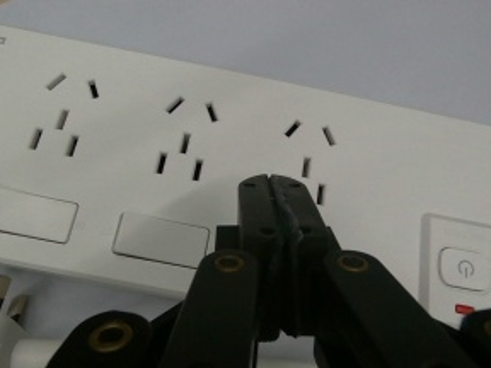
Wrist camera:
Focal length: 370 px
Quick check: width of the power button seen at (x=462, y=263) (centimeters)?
1.2 centimeters
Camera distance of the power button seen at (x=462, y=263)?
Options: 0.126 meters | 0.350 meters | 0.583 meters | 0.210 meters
0.126 meters
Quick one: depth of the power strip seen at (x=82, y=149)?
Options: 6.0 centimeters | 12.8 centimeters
12.8 centimeters
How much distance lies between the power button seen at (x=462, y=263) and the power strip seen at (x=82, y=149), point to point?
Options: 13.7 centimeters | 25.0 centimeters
13.7 centimeters
